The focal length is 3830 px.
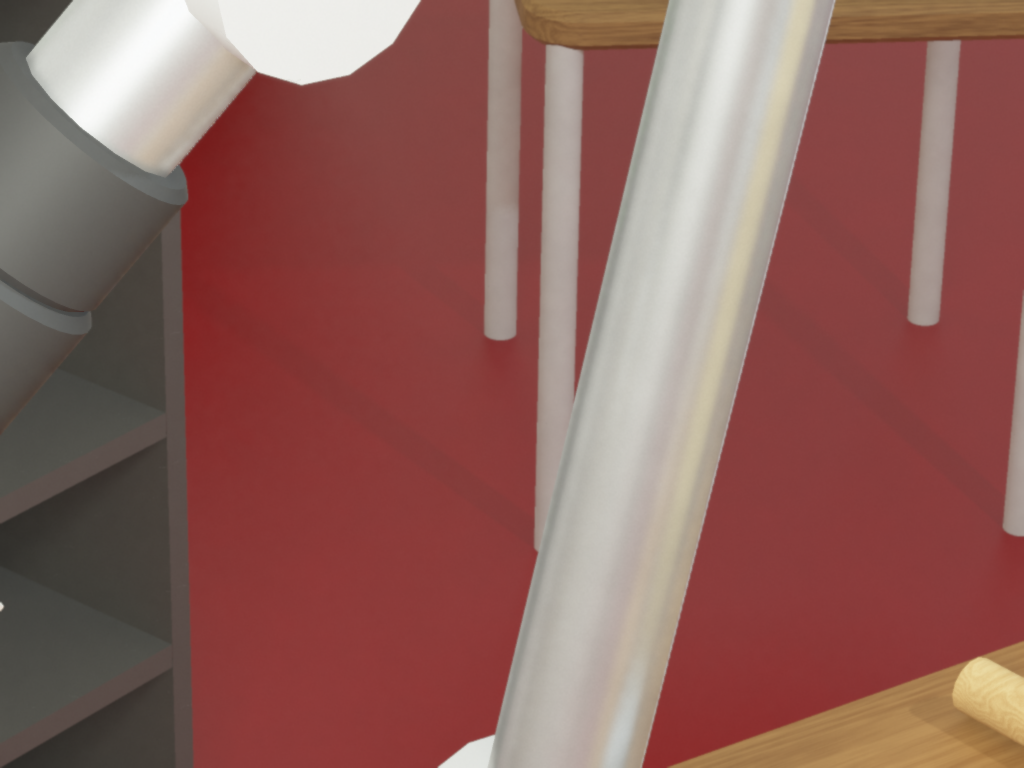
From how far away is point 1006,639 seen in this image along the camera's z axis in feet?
9.62

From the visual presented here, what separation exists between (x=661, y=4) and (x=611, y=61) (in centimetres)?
110.0

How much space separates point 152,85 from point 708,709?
184.4 cm

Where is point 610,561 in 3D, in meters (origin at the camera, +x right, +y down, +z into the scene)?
(0.032, 0.058, 1.264)

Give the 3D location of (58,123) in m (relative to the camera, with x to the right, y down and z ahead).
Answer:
(-0.122, -0.070, 1.032)

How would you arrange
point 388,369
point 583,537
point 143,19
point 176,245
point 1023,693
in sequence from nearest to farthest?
1. point 143,19
2. point 583,537
3. point 1023,693
4. point 176,245
5. point 388,369

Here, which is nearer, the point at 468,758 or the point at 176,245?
the point at 468,758

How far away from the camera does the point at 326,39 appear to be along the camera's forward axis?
1.03m

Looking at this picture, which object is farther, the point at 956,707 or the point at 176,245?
the point at 176,245

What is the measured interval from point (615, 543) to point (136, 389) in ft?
4.06

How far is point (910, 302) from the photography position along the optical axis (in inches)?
134.24

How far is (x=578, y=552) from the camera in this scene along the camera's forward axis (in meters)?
1.27

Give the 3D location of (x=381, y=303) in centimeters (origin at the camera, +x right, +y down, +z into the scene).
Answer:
(-11.7, -7.2, 343.0)

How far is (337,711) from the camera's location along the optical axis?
111.16 inches

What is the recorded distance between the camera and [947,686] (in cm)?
163.2

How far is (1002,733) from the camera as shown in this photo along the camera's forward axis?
1590mm

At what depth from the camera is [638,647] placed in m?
1.28

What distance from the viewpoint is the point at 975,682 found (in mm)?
1594

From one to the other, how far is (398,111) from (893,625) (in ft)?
3.48

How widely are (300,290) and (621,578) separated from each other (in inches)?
86.67

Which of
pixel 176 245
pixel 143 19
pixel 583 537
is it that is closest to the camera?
pixel 143 19

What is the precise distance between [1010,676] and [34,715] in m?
1.01
